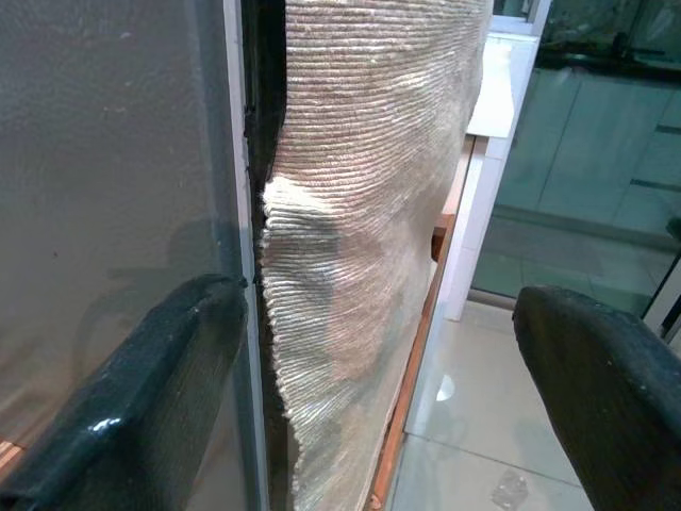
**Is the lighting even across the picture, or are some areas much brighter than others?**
Uneven, with bright and dark areas

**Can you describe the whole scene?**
A ribbed, cream-coloured textile hangs down the middle of the view, next to a large dark grey panel with a pale metallic edge on the left. To the right are a shiny, light tiled floor and, in the background, pale greenish cabinets with a dark countertop. Two dark gripper fingers extend into the view from the lower left and lower right.

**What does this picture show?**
Two dark gripper fingers reach toward a ribbed, light-coloured piece of fabric hanging beside a dark, glossy panel, with a tiled floor to the right.

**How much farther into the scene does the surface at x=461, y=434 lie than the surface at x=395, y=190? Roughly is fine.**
Approximately 89cm

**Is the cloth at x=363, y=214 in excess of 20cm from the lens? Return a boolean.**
False

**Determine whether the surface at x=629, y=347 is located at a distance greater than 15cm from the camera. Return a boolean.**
False

